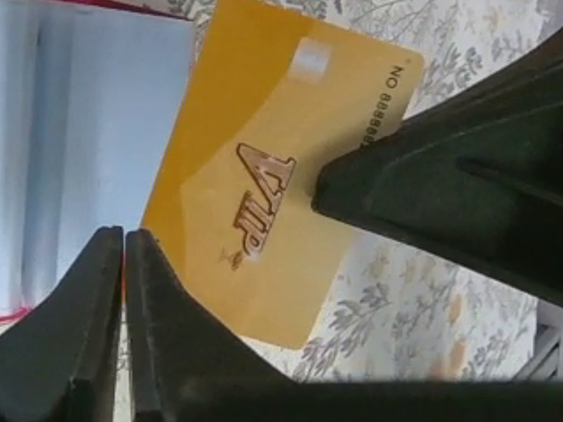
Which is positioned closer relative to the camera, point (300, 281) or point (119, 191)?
point (300, 281)

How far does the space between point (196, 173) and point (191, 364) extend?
11.1 centimetres

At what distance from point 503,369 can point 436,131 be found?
0.54 m

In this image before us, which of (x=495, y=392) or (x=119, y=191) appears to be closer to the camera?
(x=495, y=392)

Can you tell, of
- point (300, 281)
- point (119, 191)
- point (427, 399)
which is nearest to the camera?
point (427, 399)

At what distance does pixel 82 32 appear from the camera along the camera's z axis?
0.22 meters

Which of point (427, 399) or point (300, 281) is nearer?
point (427, 399)

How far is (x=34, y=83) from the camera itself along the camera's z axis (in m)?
0.22

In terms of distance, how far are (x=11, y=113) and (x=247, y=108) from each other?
7.4 cm

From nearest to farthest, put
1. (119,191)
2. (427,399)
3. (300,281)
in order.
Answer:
(427,399) < (300,281) < (119,191)

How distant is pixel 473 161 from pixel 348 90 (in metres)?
0.04

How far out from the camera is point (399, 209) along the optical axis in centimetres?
19.9

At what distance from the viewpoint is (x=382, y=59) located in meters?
0.19

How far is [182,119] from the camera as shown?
0.19 metres

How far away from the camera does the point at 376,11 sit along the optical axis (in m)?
0.41

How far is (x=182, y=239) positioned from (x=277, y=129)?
0.04 metres

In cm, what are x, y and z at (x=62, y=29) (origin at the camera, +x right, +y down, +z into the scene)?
(-6.6, -5.5, 21.8)

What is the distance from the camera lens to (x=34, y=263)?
0.23 meters

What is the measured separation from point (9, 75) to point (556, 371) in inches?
29.52

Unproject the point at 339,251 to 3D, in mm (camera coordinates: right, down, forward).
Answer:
(14, 10, 206)

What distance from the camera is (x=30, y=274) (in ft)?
0.75

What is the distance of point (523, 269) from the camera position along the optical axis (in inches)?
8.11

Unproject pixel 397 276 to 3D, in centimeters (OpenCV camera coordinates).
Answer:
(6.7, 3.8, 48.2)
